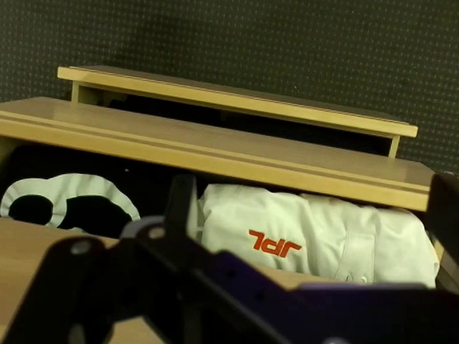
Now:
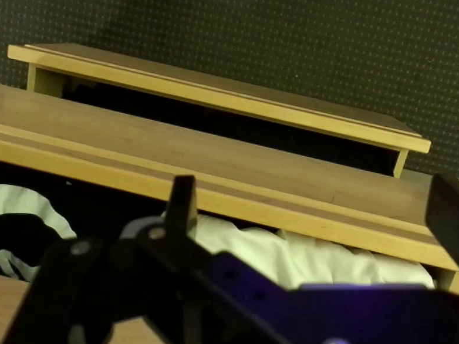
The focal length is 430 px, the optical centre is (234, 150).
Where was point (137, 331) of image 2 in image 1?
hidden
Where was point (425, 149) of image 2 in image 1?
[413, 134]
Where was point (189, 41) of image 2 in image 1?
[195, 62]
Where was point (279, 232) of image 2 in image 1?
[301, 194]
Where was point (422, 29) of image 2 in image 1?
[406, 39]
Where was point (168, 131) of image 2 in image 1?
[199, 128]
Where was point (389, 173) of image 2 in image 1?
[385, 154]
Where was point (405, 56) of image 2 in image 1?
[393, 64]
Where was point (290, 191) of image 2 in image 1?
[307, 164]
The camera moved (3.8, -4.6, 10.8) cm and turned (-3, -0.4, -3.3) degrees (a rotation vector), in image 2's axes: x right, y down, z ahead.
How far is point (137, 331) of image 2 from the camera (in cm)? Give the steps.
Same point in image 1: hidden, so can't triangulate
Depth: about 32.6 cm
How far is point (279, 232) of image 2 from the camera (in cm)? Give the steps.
Same point in image 1: (301, 194)
Lens distortion: small
Corrected for the turn = (301, 194) rotated by (3, 0.4, 3.3) degrees = (302, 175)
Disparity in y = 175 - 232 = -57 px
Pixels from centre = 175 - 150 = 25 px
Depth = (focal length * move down - pixels from centre * move ahead) / disparity = (430 * (-4.6) - 25 * 10.8) / (-57) = (-1978 - 270) / (-57) = -2248 / (-57) = 39.4 cm
